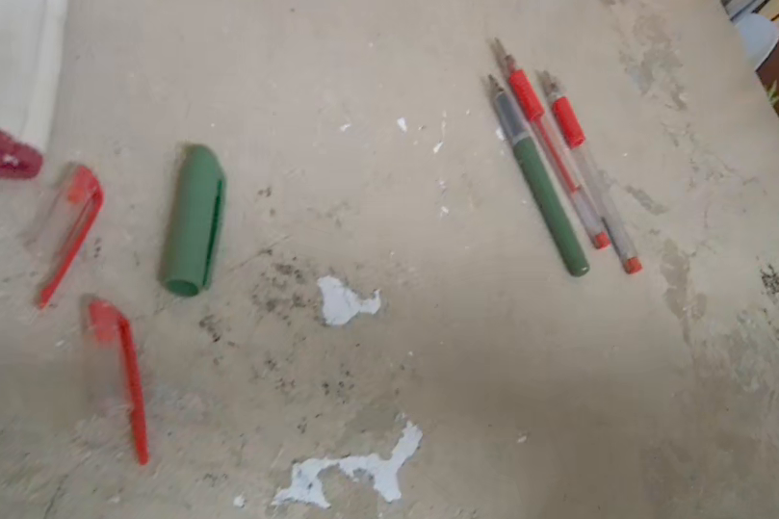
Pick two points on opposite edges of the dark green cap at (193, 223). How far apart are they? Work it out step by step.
True span: about 5.8 cm
Endpoints: (181, 297), (207, 148)
Span in the image = sqrt((207 - 181)^2 + (297 - 148)^2) = 151 px
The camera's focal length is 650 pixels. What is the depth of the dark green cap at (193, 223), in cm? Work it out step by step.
Depth = focal length * true span / span in the image = 650 * 5.8 / 151 = 25.0 cm
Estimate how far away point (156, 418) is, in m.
0.212
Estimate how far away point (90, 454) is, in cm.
19.7
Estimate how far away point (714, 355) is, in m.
0.407
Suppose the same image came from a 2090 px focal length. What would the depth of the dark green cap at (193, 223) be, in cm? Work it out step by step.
Depth = focal length * true span / span in the image = 2090 * 5.8 / 151 = 80.3 cm
